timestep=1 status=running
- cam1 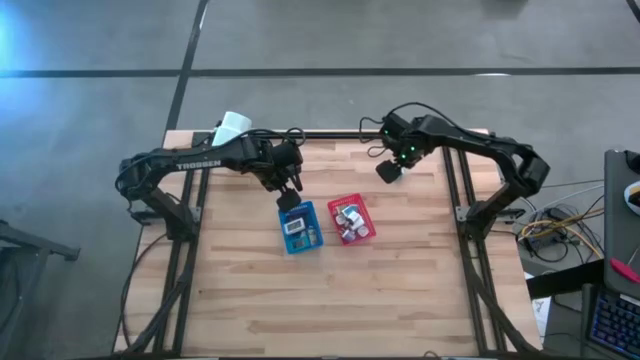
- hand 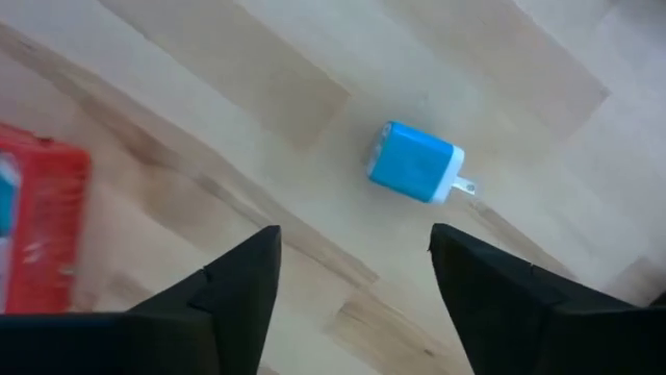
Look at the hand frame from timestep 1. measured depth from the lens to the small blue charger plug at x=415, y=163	16.9 cm
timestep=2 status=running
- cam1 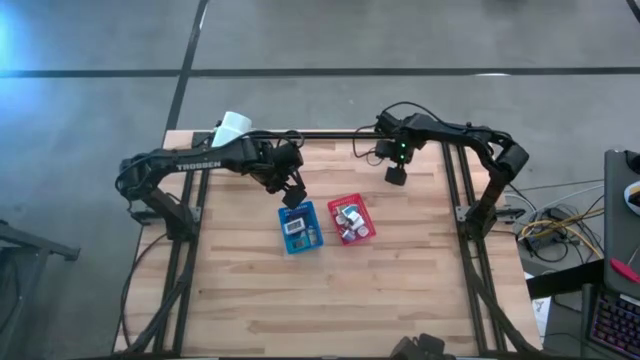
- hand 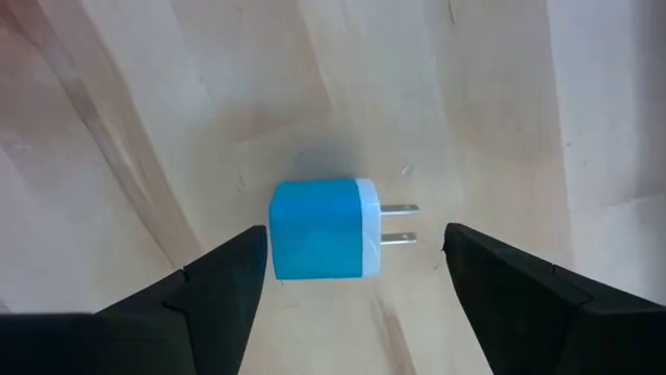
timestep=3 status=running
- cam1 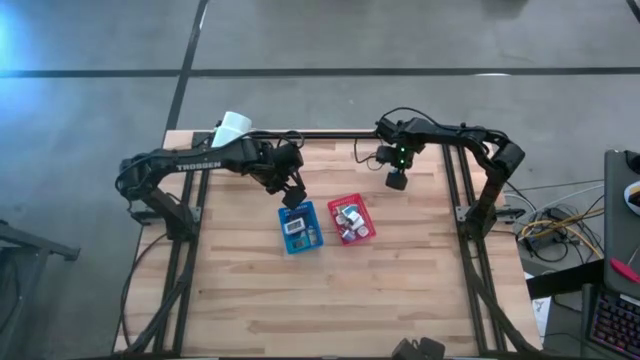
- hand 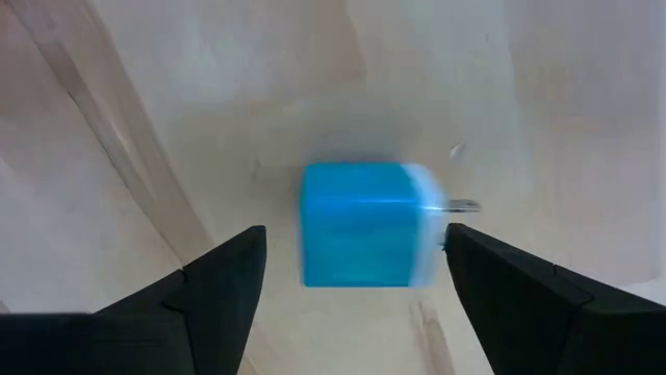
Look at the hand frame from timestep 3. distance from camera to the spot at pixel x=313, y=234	9.7 cm
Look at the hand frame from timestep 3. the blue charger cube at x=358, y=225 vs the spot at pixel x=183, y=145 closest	the blue charger cube at x=358, y=225
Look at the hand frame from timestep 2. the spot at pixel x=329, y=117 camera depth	13.9 cm
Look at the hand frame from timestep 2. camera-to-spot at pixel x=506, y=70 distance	13.6 cm
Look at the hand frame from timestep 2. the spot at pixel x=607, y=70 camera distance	13.7 cm
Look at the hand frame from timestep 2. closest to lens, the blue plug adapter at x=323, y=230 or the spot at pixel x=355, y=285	the blue plug adapter at x=323, y=230
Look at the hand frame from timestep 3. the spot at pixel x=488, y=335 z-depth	8.4 cm
